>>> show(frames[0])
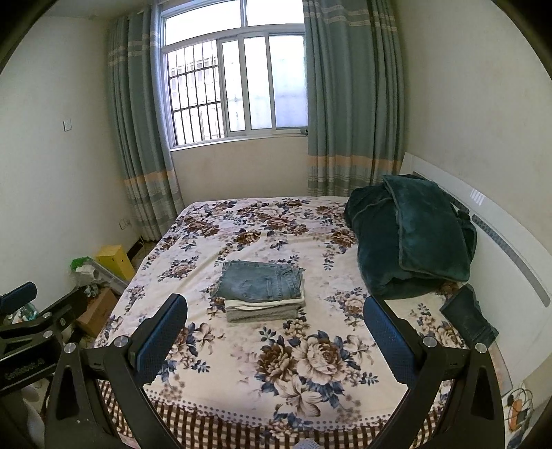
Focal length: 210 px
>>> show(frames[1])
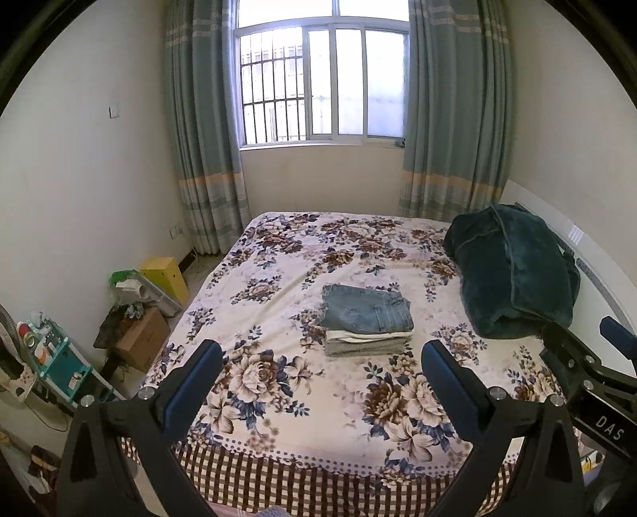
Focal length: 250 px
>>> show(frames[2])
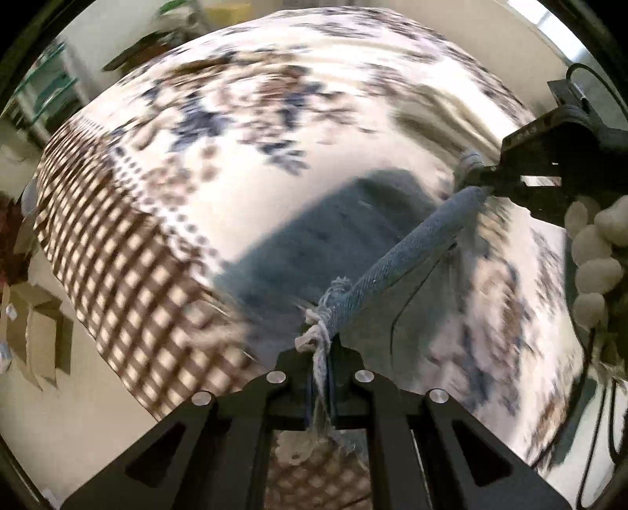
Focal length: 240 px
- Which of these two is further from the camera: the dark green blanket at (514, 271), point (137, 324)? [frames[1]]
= point (137, 324)
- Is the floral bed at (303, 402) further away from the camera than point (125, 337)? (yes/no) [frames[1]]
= No
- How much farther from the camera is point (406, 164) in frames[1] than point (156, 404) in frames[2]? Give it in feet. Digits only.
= 4.7
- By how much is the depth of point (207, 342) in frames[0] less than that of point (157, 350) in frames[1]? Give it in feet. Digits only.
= 2.1
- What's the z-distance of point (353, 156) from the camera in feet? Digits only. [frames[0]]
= 5.5
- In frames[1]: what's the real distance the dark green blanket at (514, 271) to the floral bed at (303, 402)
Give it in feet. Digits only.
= 3.1
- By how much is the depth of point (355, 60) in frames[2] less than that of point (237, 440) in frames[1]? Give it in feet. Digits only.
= 0.7
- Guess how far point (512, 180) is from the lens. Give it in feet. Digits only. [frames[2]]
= 0.5
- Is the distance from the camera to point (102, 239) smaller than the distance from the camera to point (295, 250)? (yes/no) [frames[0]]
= No
